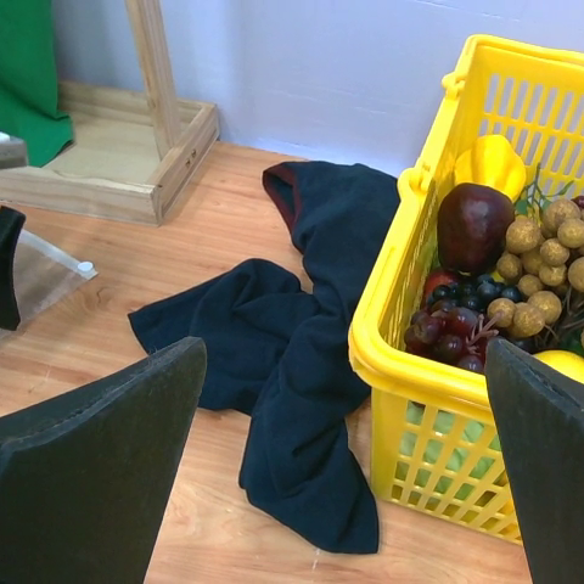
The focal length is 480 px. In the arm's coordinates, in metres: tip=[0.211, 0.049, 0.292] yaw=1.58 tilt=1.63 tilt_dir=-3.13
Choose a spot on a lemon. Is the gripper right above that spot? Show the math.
Lemon: at (566, 361)
Going straight down, the gripper lands at: (309, 576)
Offset right in the image ≈ 0.173 m
Offset up in the image ≈ 0.110 m
Image right, in the arm's axes = (cos(yaw), sin(yaw)) = (cos(1.58), sin(1.58)) = (-0.009, 1.000)
Image up, in the arm's axes = (-sin(yaw), cos(yaw)) = (-1.000, -0.009)
Move = offset right × image right + offset up × image up = 0.173 × (-0.009, 1.000) + 0.110 × (-1.000, -0.009) = (-0.112, 0.172) m
Goal = tip + move = (0.211, 0.049) + (-0.112, 0.172) = (0.099, 0.221) m
Distance to move = √((-0.112)² + 0.172²) = 0.205 m
Lined up (within 0.02 m)? 0.205 ≥ 0.02, so no
